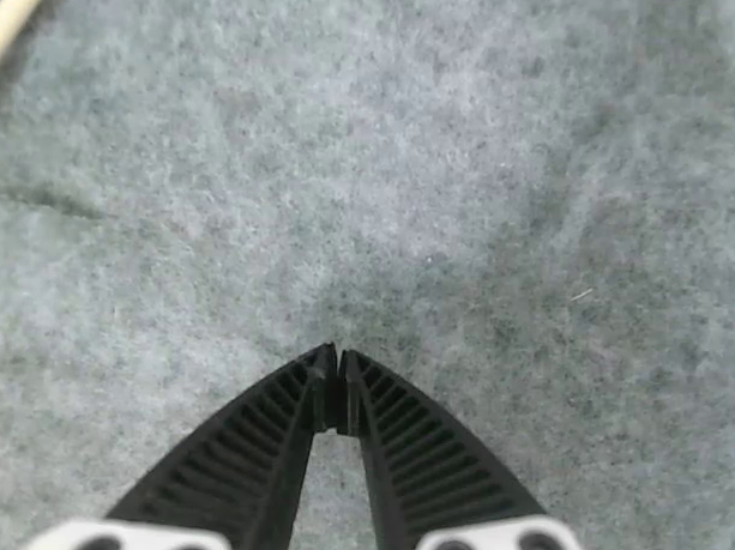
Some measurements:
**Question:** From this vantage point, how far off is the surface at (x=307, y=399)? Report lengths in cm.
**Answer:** 10.8

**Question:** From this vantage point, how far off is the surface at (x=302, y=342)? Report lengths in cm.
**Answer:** 12.8

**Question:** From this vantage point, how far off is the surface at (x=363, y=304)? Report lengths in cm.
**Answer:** 12.8

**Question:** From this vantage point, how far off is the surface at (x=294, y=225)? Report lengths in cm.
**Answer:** 12.8

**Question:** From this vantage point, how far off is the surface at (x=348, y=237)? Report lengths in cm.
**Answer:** 12.8

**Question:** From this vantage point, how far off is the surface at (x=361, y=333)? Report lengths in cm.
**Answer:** 12.8

